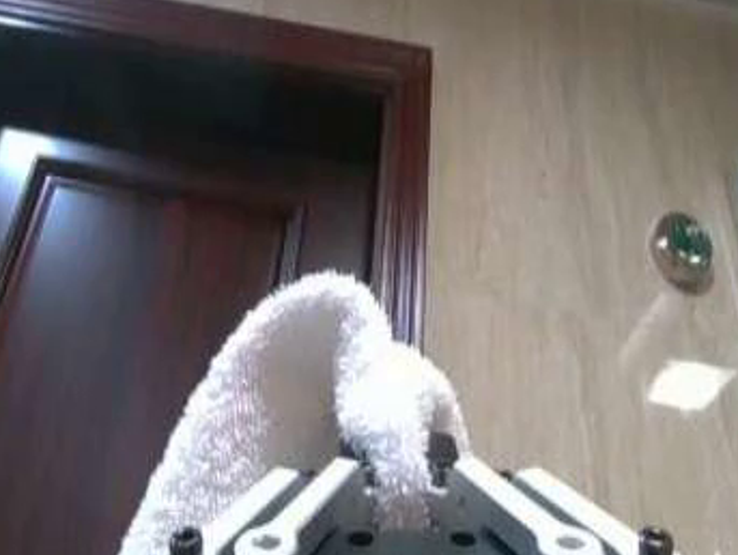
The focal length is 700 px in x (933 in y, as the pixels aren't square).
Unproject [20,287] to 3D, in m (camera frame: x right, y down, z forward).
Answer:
(-0.513, 0.010, 1.016)

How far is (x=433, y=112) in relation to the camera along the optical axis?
44.49 inches

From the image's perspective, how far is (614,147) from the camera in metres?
1.152

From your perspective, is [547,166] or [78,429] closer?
[78,429]

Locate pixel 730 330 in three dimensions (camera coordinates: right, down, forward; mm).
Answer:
(525, 57, 1017)

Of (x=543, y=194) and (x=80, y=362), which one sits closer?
(x=80, y=362)

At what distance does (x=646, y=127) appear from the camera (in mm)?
1183

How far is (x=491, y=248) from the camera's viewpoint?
3.363ft

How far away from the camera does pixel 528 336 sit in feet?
3.170

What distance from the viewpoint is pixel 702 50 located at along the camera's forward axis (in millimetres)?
1292

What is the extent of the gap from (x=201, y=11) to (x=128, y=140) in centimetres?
20.2

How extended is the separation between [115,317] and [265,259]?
9.16 inches

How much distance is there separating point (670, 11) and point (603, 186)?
0.407 meters

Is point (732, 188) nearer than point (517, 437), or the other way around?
point (517, 437)

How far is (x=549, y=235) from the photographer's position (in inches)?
41.35

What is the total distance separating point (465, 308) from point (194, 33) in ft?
1.789

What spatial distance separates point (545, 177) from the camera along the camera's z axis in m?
1.102

